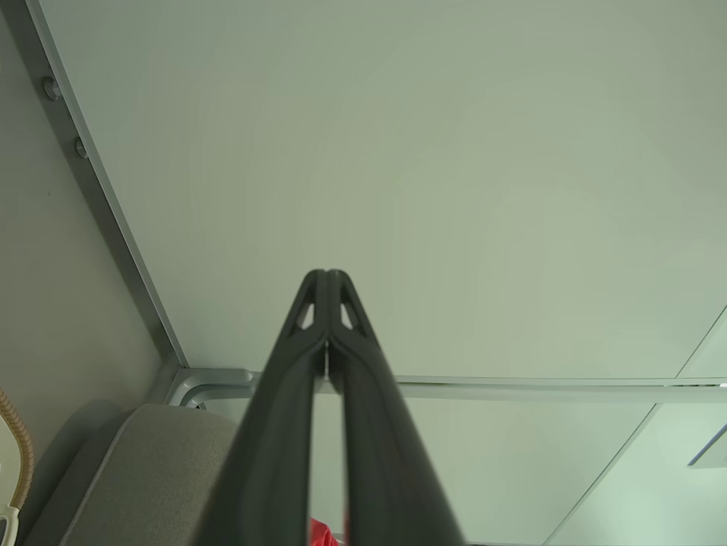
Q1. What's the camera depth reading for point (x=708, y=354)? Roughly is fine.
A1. 829 millimeters.

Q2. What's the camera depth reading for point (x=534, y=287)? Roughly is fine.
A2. 727 millimeters.

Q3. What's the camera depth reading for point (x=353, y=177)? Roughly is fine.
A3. 594 millimeters.

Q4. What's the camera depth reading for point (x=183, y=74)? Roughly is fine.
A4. 488 millimeters.

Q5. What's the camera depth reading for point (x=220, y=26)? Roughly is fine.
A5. 454 millimeters.

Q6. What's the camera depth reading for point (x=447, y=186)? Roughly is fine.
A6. 602 millimeters.

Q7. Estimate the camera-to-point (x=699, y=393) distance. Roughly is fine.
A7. 884 millimeters.

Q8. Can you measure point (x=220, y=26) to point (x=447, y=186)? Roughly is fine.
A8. 402 millimeters.

